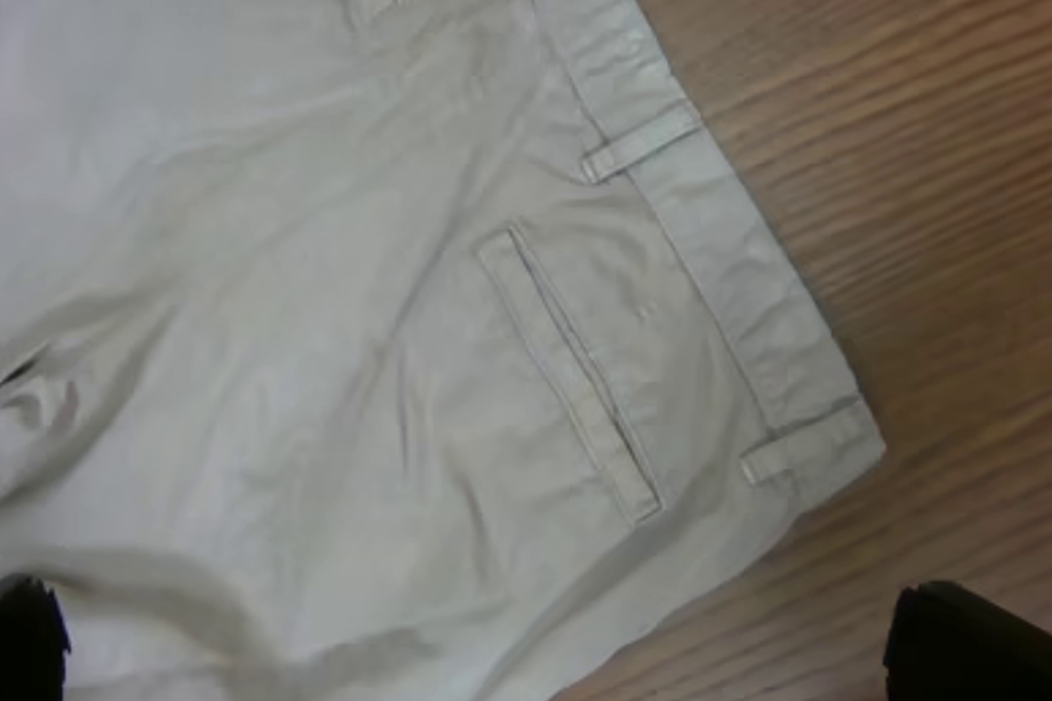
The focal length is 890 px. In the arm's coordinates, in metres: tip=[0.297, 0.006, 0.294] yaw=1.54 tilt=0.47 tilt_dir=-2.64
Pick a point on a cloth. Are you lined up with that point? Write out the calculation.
Cloth: at (260, 268)
Where the gripper would land: (650, 363)
Offset right in the image ≈ -0.191 m
Offset up in the image ≈ 0.040 m
Image right, in the arm's axes = (cos(yaw), sin(yaw)) = (cos(1.54), sin(1.54)) = (0.031, 1.000)
Image up, in the arm's axes = (-sin(yaw), cos(yaw)) = (-1.000, 0.031)
Move = offset right * image right + offset up * image up = -0.191 * (0.031, 1.000) + 0.040 * (-1.000, 0.031) = (-0.046, -0.190) m
Target = tip + move = (0.297, 0.006) + (-0.046, -0.190) = (0.251, -0.184) m
Distance to move = sqrt((-0.046)^2 + (-0.190)^2) = 0.195 m
Lined up (within 0.02 m)? 0.195 >= 0.02, so no
